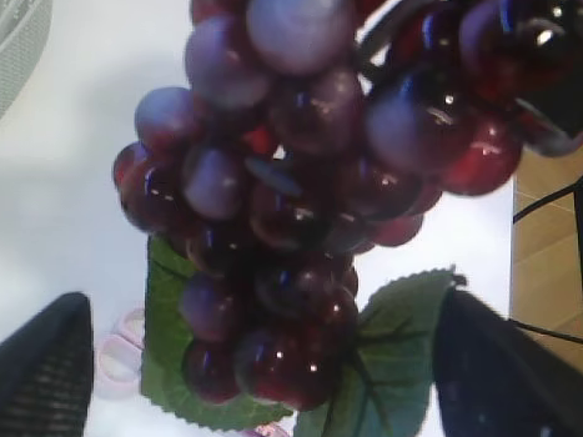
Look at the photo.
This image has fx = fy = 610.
Q1. Report the depth value at point (405, 25). Round it.
A1. 11 centimetres

Q2. Report the depth value at point (119, 60). Round it.
A2. 46 centimetres

Q3. Report the depth value at point (445, 406). Round it.
A3. 12 centimetres

Q4. Report the depth value at point (187, 221). Round it.
A4. 15 centimetres

Q5. Report the depth value at point (85, 129). Round it.
A5. 42 centimetres

Q6. Report the depth value at point (401, 65). Round it.
A6. 11 centimetres

Q7. How far away from the viewer does point (531, 267) sit? Round it.
A7. 134 centimetres

Q8. Any idea how far point (445, 406) is from point (405, 25)? Round it.
A8. 7 centimetres

